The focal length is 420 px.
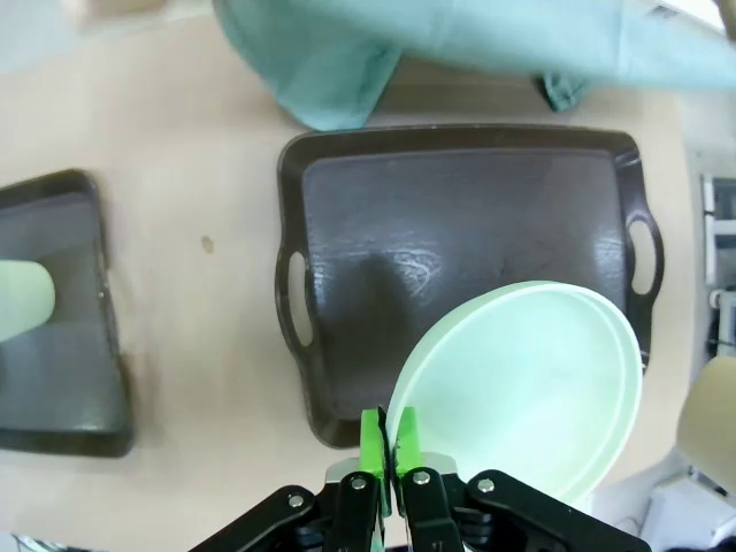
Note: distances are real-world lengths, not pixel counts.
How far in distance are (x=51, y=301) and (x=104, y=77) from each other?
0.220 metres

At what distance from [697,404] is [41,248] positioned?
49.8 cm

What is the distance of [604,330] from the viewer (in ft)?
0.585

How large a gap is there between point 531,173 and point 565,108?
0.305 feet

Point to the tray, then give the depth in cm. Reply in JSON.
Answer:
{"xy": [460, 246], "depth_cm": 40.2}

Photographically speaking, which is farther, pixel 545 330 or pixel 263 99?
pixel 263 99

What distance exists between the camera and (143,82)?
1.069ft

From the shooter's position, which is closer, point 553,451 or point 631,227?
point 553,451

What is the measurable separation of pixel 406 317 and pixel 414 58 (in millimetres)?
258

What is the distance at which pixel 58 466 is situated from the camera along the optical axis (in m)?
0.330

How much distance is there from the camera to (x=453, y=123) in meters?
0.387

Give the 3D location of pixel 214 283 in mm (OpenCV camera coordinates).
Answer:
(-132, -1, 362)

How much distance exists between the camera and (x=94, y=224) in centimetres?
32.6

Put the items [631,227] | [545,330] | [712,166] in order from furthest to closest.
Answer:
[712,166] → [631,227] → [545,330]

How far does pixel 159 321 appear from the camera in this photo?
0.351m

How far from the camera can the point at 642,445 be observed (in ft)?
1.549

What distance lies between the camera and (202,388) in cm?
36.6

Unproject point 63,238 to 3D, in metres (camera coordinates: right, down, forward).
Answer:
(-0.278, -0.043, 0.320)
